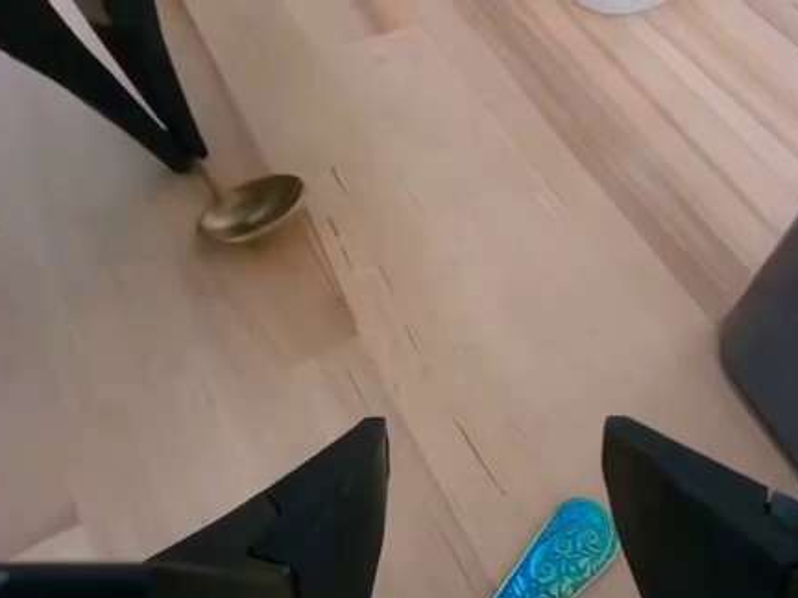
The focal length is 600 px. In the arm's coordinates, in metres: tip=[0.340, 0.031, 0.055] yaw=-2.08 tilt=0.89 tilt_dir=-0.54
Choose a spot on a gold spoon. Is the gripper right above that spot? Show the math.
Gold spoon: at (250, 211)
Where the gripper would land: (475, 529)
Offset right in the picture ≈ -0.079 m
Offset up in the picture ≈ 0.105 m
Picture right, in the arm's axes = (cos(yaw), sin(yaw)) = (cos(-2.08), sin(-2.08)) = (-0.487, -0.873)
Picture up, in the arm's axes = (-sin(yaw), cos(yaw)) = (0.873, -0.487)
Move = offset right × picture right + offset up × picture up = -0.079 × (-0.487, -0.873) + 0.105 × (0.873, -0.487) = (0.130, 0.018) m
Goal = tip + move = (0.340, 0.031) + (0.130, 0.018) = (0.470, 0.049) m
Distance to move = √(0.130² + 0.018²) = 0.131 m
Lined up (within 0.02 m)? 0.131 ≥ 0.02, so no
